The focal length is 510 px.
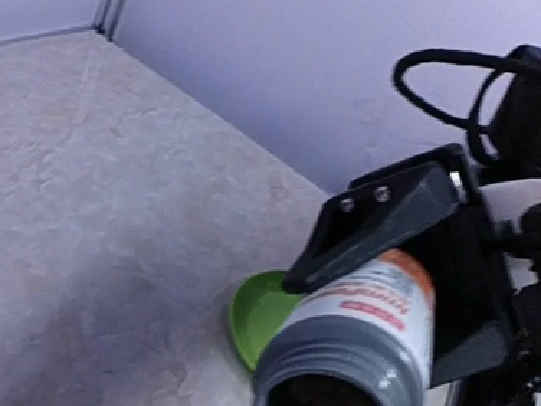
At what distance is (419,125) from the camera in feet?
2.222

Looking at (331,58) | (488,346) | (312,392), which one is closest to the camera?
(312,392)

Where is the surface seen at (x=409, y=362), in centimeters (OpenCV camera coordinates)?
(3.8, 4.3, 13.0)

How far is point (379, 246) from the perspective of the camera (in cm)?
18.1

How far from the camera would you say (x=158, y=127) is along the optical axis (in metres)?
0.621

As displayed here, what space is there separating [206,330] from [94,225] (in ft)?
0.465

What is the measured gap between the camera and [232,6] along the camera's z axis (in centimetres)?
73.9

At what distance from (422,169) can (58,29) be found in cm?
71.8

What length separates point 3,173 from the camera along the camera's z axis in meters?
0.438

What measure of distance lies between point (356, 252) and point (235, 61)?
64.4cm

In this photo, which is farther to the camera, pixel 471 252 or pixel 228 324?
pixel 228 324

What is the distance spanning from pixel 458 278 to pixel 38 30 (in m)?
0.722

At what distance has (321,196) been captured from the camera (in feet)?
2.181

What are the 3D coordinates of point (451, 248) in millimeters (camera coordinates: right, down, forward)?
(79, 19, 213)

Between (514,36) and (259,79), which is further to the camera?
(259,79)

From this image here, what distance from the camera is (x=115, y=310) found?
1.255 feet

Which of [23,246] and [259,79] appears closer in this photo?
[23,246]

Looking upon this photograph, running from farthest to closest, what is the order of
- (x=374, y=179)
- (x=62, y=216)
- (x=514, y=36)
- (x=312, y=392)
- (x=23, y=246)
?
(x=514, y=36)
(x=62, y=216)
(x=23, y=246)
(x=374, y=179)
(x=312, y=392)

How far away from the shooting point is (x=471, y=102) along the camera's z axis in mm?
634

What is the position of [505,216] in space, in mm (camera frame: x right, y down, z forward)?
(106, 5, 212)

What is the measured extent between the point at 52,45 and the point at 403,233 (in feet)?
2.150

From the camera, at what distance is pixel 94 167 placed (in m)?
0.506

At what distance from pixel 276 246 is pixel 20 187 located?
0.880 feet
